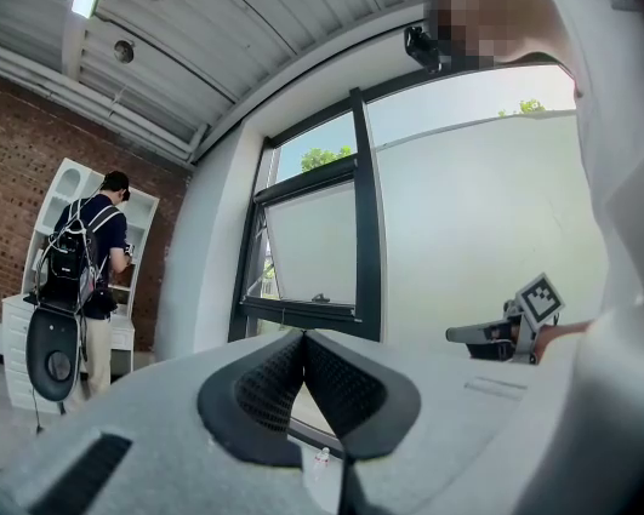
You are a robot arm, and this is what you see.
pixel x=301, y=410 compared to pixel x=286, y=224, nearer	pixel x=301, y=410
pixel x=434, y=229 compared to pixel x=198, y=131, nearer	pixel x=434, y=229
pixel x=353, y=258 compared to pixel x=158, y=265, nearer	pixel x=353, y=258
